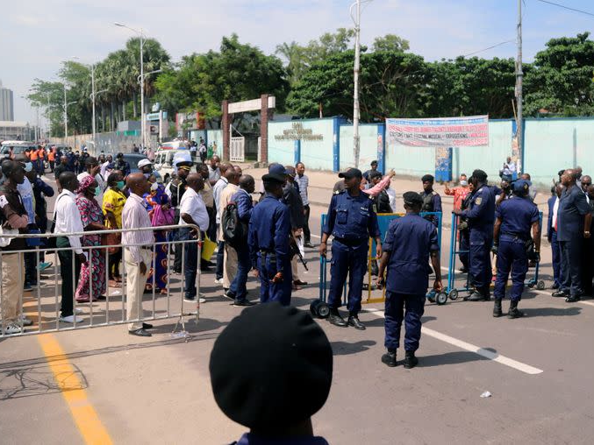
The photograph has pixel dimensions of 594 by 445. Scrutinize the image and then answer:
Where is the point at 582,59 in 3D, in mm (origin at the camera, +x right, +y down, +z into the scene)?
(16018, -9197, 36195)

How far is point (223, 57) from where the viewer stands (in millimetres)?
50449

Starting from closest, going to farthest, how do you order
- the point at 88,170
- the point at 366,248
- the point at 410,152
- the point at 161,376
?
the point at 161,376 → the point at 366,248 → the point at 88,170 → the point at 410,152

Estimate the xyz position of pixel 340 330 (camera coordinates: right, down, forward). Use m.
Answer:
(0.52, 1.30, 7.65)

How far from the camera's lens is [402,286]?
629cm

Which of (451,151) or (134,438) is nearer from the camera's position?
(134,438)

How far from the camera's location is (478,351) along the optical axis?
6.87 metres

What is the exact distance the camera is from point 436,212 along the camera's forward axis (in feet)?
31.8

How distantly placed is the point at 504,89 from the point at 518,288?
3981cm

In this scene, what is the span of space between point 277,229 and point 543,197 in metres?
20.4

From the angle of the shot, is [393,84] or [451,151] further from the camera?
[393,84]

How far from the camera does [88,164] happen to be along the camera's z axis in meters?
13.5

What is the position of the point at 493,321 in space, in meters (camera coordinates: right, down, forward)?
(2.50, 1.27, 8.16)

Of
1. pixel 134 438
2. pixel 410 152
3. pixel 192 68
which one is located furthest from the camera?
pixel 192 68

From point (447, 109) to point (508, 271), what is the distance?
128ft

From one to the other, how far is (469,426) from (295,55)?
72.1 meters

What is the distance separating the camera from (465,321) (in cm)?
818

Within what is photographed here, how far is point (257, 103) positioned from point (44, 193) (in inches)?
1257

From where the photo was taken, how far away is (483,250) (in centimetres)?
923

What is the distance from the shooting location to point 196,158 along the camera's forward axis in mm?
38596

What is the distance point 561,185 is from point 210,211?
575 centimetres

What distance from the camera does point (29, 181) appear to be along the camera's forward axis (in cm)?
1064

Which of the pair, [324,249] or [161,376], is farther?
[324,249]
